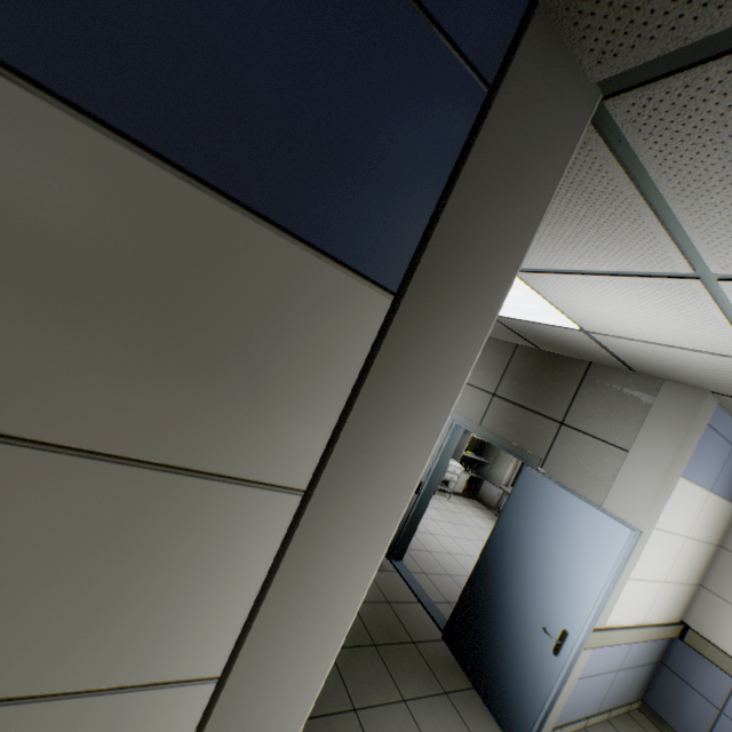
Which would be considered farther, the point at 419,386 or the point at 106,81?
the point at 419,386

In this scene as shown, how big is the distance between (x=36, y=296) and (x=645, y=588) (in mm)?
4788

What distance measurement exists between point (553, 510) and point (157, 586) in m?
3.51

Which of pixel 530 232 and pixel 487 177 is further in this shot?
pixel 530 232

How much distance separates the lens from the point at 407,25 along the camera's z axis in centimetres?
70

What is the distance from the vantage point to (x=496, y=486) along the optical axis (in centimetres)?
945

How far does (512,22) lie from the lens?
80cm

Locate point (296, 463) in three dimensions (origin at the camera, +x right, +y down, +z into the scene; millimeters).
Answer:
(-156, 221, 828)

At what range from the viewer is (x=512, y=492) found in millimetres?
3783

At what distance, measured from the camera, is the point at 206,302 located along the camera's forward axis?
660mm

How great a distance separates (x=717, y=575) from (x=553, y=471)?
2487 mm

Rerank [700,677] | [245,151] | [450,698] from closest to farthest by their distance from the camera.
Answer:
[245,151]
[450,698]
[700,677]

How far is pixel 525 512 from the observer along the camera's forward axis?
11.8 ft

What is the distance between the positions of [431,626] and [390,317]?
174 inches

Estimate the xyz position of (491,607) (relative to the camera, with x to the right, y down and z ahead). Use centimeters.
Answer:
(121, 233, 353)

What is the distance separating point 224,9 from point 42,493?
0.84 metres

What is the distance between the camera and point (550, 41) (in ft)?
2.69

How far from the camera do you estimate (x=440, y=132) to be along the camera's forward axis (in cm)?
79

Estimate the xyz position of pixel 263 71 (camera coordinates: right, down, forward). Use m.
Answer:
(-0.17, -0.49, 0.61)

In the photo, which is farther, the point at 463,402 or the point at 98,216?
the point at 463,402

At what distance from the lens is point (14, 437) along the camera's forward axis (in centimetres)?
58

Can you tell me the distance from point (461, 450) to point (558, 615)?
6172 mm

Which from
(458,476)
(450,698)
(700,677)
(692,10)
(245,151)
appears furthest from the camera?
(458,476)
